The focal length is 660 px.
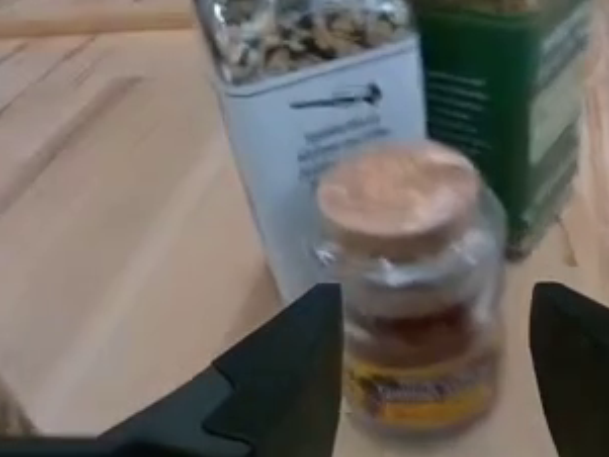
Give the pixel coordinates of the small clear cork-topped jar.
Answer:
(411, 286)

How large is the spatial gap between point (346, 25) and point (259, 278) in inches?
4.27

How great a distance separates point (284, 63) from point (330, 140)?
2.3 centimetres

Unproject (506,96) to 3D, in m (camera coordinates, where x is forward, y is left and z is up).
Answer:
(0.157, -0.050, 0.033)

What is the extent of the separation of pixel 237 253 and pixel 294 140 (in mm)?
92

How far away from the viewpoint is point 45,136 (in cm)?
33.2

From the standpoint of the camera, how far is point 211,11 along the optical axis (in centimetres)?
13.6

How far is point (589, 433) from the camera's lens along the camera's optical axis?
3.00 inches

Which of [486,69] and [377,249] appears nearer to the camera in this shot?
[377,249]

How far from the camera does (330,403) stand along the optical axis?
9.2 cm

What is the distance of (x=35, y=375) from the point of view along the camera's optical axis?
202 mm

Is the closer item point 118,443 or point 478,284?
point 118,443

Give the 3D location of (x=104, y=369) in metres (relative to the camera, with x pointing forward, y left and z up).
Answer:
(0.200, 0.059, -0.041)

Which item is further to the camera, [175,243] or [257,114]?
[175,243]

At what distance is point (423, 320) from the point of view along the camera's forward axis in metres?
0.128

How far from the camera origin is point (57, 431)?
18.3cm

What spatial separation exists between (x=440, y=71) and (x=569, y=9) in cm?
3.6

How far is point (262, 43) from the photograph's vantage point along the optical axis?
0.134 meters
